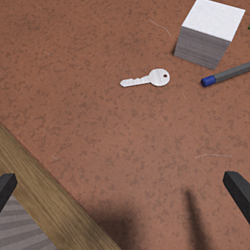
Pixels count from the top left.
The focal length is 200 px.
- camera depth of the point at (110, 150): 18 cm
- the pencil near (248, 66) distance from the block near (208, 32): 6 cm
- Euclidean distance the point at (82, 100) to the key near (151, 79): 8 cm
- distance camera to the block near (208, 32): 17 cm
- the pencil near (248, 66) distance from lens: 20 cm
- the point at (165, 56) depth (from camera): 22 cm
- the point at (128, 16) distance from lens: 24 cm
